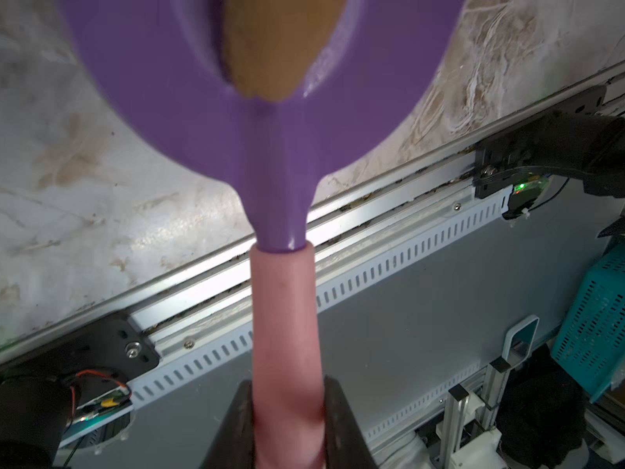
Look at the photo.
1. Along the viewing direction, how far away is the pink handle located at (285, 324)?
7 cm
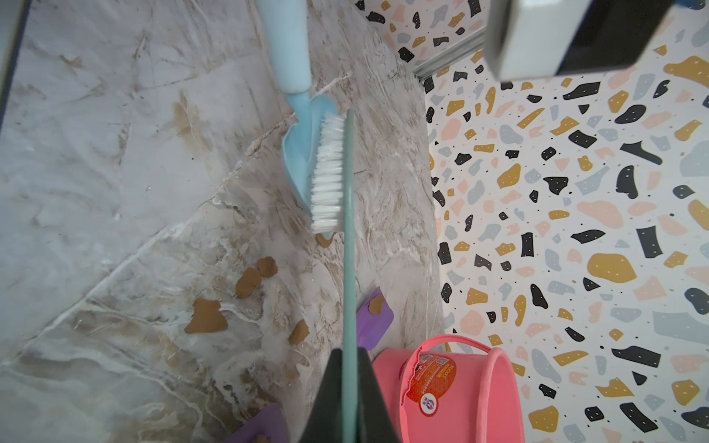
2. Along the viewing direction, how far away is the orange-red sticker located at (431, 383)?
32 cm
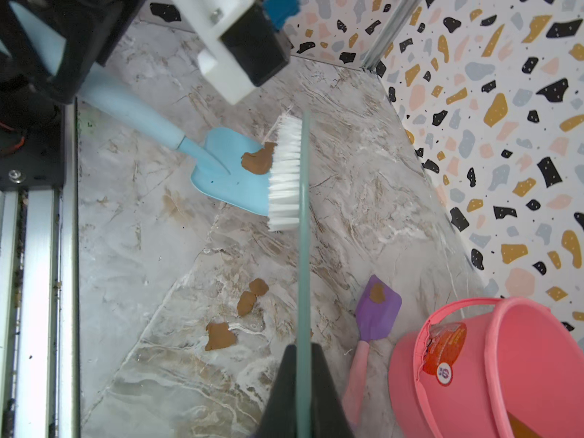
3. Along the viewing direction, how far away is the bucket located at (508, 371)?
34 cm
